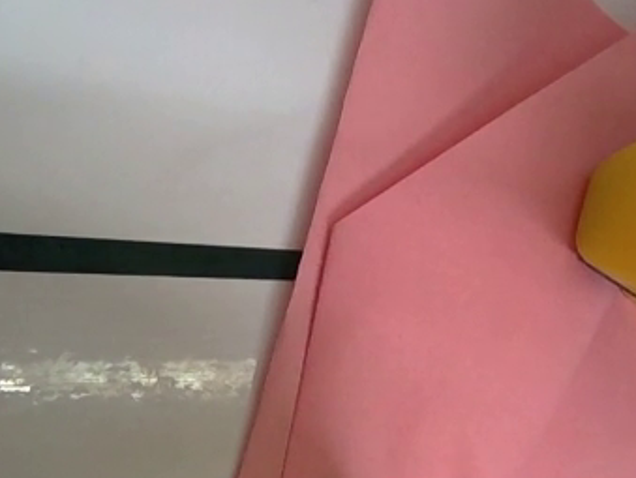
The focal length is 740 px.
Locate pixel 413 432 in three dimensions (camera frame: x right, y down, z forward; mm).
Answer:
(14, 27, 104)

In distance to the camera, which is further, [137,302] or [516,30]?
[516,30]

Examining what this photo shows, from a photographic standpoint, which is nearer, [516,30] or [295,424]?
[295,424]

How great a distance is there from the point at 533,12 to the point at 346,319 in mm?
65

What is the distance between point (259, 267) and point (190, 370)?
0.61 inches

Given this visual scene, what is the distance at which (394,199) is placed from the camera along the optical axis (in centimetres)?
10.6

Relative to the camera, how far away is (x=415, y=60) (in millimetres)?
111

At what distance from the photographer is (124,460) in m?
0.082

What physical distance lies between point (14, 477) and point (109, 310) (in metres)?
0.020

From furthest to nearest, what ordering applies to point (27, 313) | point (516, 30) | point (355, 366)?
point (516, 30)
point (355, 366)
point (27, 313)

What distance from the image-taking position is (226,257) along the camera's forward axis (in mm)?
92

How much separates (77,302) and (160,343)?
0.010m

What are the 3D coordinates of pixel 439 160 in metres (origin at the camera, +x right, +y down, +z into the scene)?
(0.018, -0.012, 0.111)

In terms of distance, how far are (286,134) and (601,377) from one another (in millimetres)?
71

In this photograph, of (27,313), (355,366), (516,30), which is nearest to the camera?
(27,313)

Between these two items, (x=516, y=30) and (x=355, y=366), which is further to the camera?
(x=516, y=30)

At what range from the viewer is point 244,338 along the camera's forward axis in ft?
0.301

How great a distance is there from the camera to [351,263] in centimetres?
10.1

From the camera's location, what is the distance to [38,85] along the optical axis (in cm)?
8.2

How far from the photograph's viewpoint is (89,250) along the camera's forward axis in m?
0.083

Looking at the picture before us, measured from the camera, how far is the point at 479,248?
0.113 meters

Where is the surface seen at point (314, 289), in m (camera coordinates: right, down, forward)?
(0.000, 0.007, 0.097)

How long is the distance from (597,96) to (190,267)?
83mm
